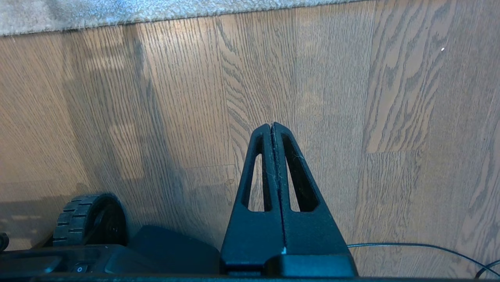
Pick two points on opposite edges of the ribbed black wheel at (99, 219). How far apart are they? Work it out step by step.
Actual span ≈ 12.4 cm
Edge pixels: (57, 220), (125, 219)
Span in pixels = sqrt((125 - 57)^2 + (220 - 219)^2) = 68 px
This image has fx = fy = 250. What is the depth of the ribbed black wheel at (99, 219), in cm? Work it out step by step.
Distance = focal length * actual span / span in pixels = 250 * 12.4 / 68 = 45.6 cm
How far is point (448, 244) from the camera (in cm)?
58.6
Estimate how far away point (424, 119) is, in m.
0.460
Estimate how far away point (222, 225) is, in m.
0.561
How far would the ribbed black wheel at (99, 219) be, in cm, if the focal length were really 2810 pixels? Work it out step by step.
Distance = focal length * actual span / span in pixels = 2810 * 12.4 / 68 = 512.4 cm
